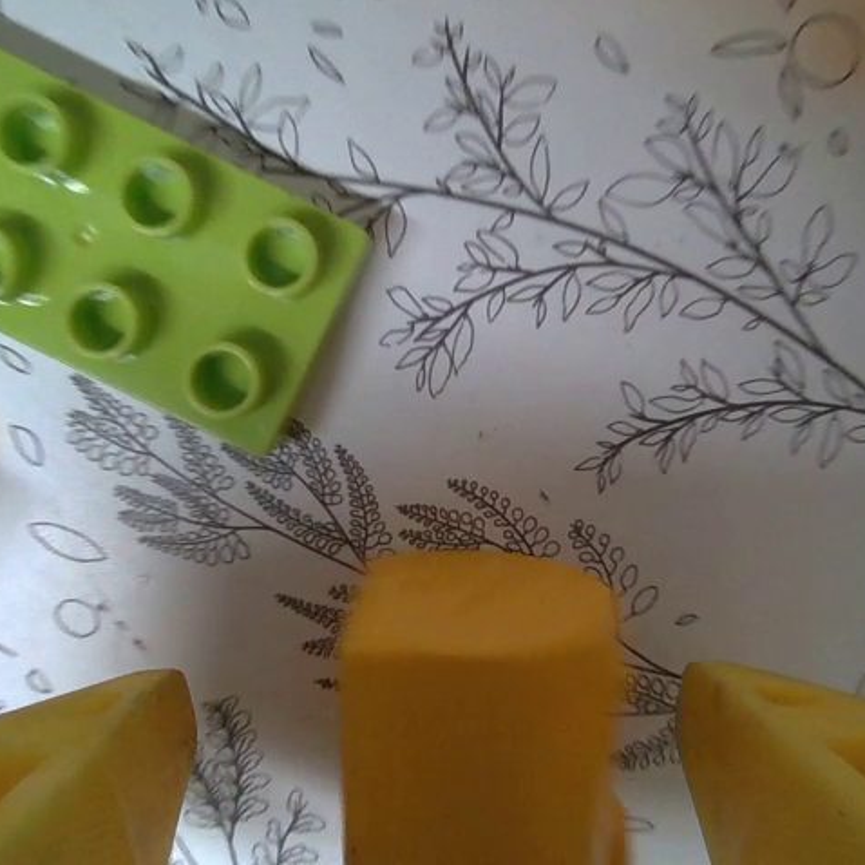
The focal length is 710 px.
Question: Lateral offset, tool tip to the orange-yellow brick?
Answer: For the orange-yellow brick: 0.4 cm to the right.

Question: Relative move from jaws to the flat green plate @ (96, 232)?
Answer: It's 4.1 cm to the left, 5.7 cm up and 1.8 cm forward.

